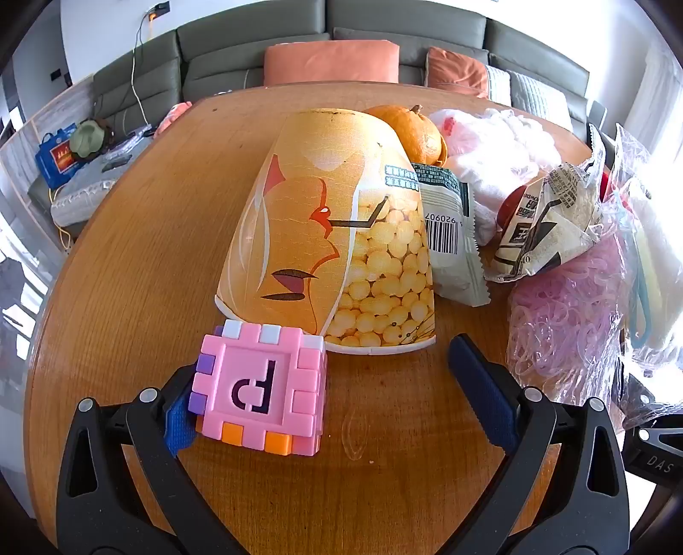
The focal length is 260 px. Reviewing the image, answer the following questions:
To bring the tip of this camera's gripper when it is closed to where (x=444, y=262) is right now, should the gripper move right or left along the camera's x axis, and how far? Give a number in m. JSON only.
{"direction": "right", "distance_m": 0.046}

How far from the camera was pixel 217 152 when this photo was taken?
0.710 feet

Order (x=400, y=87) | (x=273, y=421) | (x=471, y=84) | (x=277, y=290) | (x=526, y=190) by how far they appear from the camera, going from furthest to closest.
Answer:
1. (x=471, y=84)
2. (x=400, y=87)
3. (x=526, y=190)
4. (x=277, y=290)
5. (x=273, y=421)

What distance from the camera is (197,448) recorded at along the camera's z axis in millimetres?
84

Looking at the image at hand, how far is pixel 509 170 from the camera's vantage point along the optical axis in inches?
6.65

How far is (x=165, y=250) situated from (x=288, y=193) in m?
0.117

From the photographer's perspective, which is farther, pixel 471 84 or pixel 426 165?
pixel 471 84

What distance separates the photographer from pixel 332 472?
0.083m

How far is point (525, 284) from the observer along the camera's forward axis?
95mm

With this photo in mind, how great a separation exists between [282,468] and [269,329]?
6.2 cm

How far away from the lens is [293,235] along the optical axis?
0.290 feet

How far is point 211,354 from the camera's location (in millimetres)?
73

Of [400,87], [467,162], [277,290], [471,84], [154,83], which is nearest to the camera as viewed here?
[277,290]

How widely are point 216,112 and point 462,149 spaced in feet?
1.054

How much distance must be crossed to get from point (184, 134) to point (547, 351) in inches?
15.32

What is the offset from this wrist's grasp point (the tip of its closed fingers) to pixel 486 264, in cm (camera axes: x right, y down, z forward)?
(8.6, -4.0, 1.1)

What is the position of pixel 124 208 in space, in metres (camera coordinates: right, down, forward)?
(-0.201, -0.059, 0.176)

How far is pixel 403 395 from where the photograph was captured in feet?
0.335

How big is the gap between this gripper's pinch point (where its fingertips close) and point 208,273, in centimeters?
8.4

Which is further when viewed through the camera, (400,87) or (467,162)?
(400,87)

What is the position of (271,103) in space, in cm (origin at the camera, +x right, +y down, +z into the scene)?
(-9.5, -22.4, 29.0)

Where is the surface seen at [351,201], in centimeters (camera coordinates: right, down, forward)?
(0.3, -2.3, 8.4)

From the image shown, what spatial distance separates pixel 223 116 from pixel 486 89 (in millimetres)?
1030

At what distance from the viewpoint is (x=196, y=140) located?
0.239 meters

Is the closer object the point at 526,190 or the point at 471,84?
the point at 526,190

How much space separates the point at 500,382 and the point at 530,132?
0.807 ft

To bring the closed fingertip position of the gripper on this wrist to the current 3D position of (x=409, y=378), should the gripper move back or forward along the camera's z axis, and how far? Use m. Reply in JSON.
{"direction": "back", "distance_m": 0.024}
